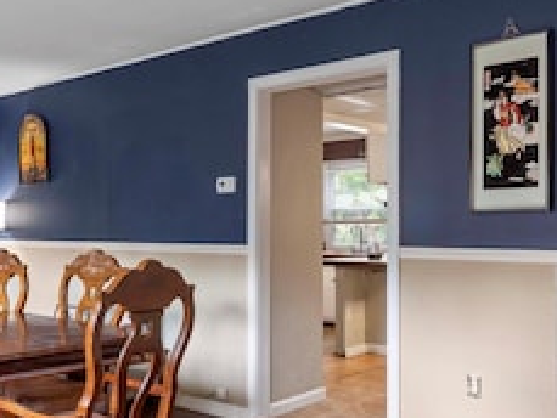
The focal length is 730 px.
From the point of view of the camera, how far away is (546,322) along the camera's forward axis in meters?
3.53

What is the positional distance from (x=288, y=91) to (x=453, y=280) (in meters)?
1.56

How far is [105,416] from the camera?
2.42 m

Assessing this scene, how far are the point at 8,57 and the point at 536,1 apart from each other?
3177 millimetres

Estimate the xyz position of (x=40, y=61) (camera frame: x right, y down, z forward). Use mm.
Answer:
(-1705, -1059, 4976)

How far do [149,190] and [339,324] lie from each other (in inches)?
98.8

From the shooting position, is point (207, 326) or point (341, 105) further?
point (341, 105)

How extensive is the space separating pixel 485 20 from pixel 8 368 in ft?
8.93

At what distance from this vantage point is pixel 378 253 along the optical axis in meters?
8.55

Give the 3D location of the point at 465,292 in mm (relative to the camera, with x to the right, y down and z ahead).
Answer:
(847, 406, 3751)

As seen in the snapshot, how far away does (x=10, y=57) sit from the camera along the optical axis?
4781 millimetres

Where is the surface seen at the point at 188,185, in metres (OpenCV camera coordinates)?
(-0.61, -0.15, 4.78)

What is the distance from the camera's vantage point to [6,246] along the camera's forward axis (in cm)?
591

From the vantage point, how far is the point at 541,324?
355cm

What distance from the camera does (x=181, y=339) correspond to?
2401 millimetres

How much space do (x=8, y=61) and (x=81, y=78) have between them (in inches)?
26.1

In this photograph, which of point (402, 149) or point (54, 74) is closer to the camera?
point (402, 149)

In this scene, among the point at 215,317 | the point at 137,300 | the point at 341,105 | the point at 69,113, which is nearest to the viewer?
the point at 137,300

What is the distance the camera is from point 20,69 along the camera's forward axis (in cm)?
515

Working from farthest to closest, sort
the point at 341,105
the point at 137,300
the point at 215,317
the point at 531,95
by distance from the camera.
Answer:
the point at 341,105
the point at 215,317
the point at 531,95
the point at 137,300

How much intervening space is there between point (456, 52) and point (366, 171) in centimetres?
537

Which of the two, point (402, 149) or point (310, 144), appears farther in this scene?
point (310, 144)

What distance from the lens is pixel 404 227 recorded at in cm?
393
